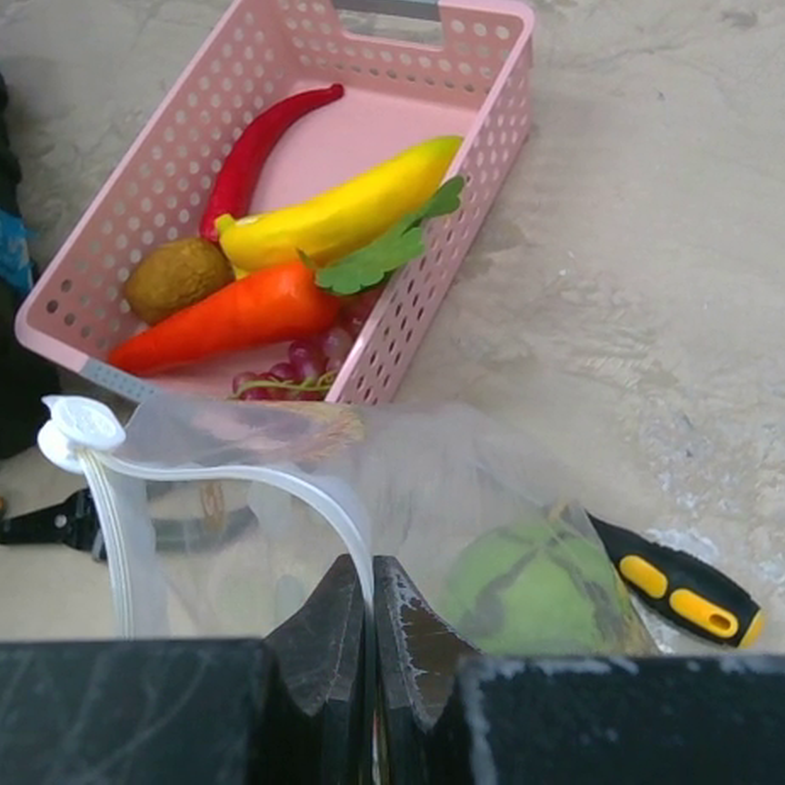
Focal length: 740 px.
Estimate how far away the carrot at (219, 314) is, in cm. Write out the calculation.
Physical size ≈ 3.5 cm
Endpoints: (214, 292), (230, 353)
Size in the image = √((230 − 214)² + (353 − 292)²) = 63 px
Distance = focal length × physical size / size in the image = 740 × 3.5 / 63 = 41.1 cm
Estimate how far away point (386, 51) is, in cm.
49.1
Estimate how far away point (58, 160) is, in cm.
60.2
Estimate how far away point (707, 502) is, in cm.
36.4
